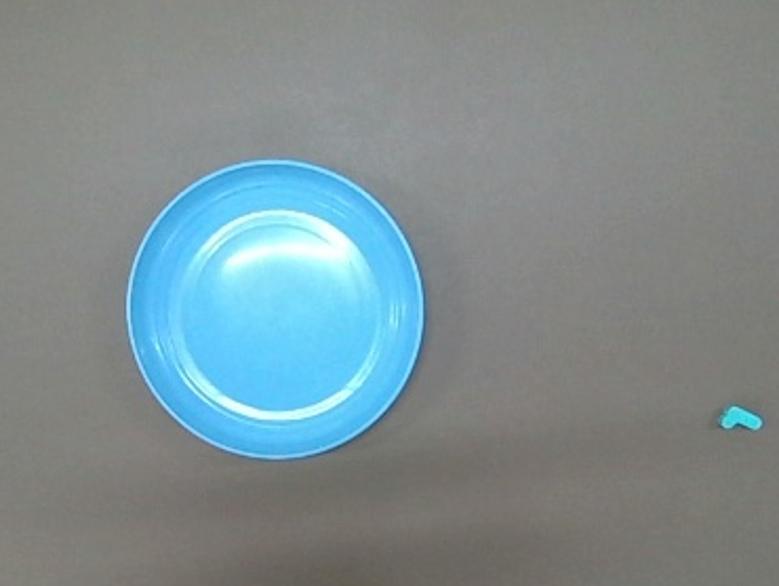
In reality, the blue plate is 196 millimeters wide.
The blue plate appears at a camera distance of 558 millimeters.
